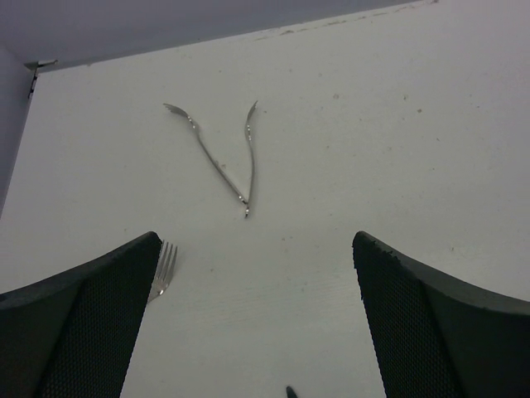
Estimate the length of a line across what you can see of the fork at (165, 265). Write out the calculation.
True size ≈ 5.9 cm
Opposite edges: (158, 296), (171, 244)
Size in pixels = √((171 - 158)² + (296 - 244)²) = 54 px
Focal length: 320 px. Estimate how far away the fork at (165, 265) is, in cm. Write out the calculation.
Depth = focal length × true size / size in pixels = 320 × 5.9 / 54 = 35.0 cm
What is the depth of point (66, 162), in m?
0.449
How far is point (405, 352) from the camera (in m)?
0.095
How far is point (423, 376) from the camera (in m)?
0.084
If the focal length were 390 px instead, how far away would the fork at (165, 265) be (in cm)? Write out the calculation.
Depth = focal length × true size / size in pixels = 390 × 5.9 / 54 = 42.6 cm
